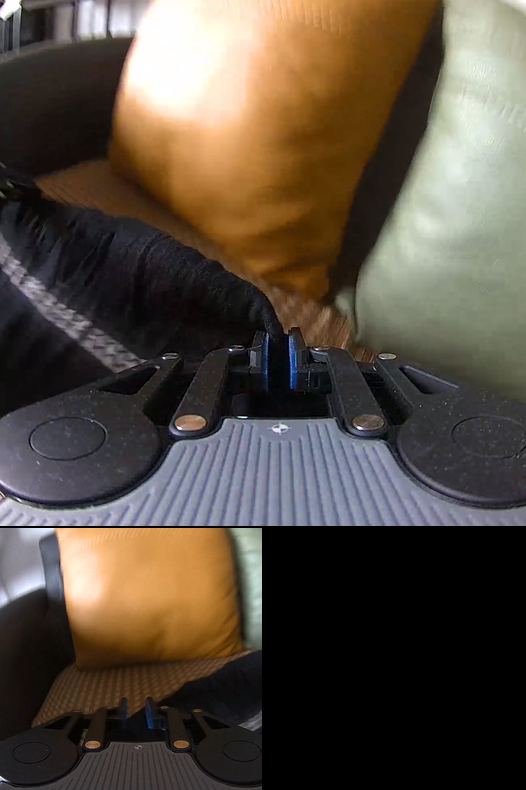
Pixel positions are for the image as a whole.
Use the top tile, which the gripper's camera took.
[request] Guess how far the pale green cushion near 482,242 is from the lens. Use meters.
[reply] 0.190 m
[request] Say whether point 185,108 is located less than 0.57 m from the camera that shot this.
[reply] yes
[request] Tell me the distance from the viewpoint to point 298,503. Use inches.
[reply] 1.4 in
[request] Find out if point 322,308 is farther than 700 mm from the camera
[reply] no
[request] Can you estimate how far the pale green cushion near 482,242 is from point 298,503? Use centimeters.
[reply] 23.3 cm
